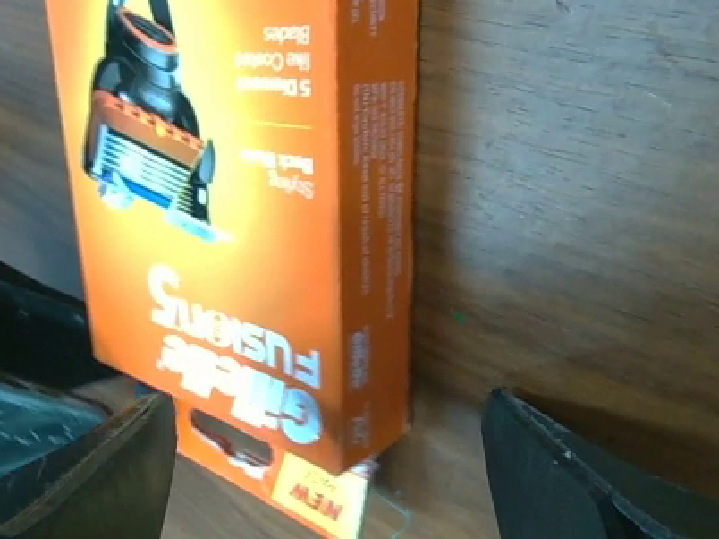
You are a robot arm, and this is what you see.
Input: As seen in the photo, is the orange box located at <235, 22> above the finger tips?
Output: Yes.
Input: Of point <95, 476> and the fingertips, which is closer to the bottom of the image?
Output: Point <95, 476> is closer to the bottom edge than the fingertips.
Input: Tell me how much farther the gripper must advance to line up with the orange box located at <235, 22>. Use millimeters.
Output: The approach-axis offset between the TCP and the orange box located at <235, 22> is 49 millimeters.
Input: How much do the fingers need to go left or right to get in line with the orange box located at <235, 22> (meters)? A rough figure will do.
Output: Measured sideways from the fingers, the position of the orange box located at <235, 22> is 0.02 meters left.
